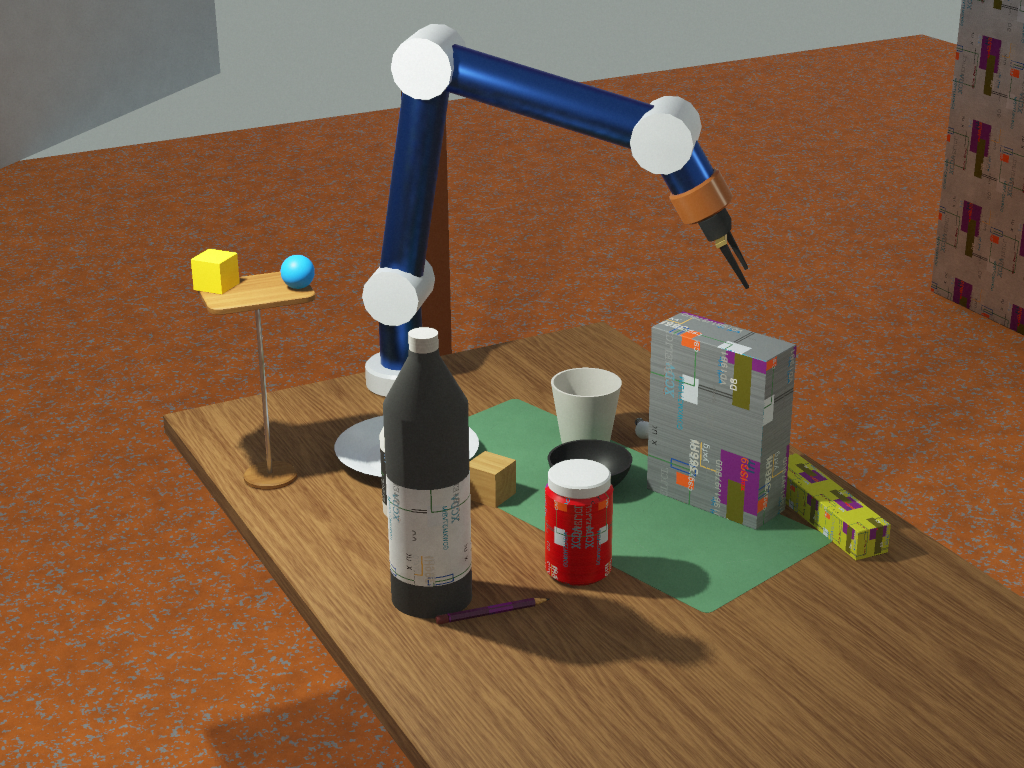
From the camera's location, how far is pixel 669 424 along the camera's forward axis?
193.1 cm

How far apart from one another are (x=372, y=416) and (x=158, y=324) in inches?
100.72

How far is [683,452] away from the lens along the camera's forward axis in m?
1.931

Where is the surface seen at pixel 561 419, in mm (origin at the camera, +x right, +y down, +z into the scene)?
(63, 45, 2075)

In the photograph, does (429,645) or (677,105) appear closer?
(429,645)

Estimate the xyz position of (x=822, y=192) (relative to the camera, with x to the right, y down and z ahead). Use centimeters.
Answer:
(107.7, -66.4, 564.3)

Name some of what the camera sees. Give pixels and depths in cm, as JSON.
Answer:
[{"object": "bottle", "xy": [428, 484], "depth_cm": 166.4}, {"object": "box", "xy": [835, 511], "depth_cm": 186.0}]

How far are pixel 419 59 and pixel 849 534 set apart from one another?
2.573 feet

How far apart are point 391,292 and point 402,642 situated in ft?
2.042

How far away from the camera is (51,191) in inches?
225.19

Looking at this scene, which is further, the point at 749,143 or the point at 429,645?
the point at 749,143

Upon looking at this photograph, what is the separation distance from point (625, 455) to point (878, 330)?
105.42 inches

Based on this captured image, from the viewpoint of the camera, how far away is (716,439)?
1.891 m

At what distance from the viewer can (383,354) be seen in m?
2.236

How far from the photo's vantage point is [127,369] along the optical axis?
169.96 inches

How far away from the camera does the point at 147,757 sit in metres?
2.816

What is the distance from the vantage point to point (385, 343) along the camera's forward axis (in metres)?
2.225

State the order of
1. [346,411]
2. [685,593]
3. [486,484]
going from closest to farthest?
[685,593], [486,484], [346,411]
